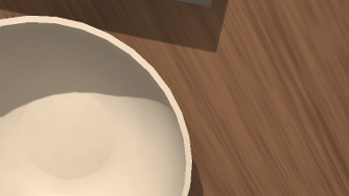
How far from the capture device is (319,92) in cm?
27.2

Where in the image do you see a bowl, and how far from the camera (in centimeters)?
(45,152), 27.2 centimeters

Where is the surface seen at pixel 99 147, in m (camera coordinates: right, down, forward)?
(-0.048, 0.031, 0.272)

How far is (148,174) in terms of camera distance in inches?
10.26

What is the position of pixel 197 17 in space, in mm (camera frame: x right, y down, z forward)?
(14, -47, 260)

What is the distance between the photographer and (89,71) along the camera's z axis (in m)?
0.257

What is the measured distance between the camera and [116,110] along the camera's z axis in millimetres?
266

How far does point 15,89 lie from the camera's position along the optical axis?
26.0 centimetres

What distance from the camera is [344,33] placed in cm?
26.4

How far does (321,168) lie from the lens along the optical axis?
28.3 centimetres

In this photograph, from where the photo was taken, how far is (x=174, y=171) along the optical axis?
24.1 centimetres
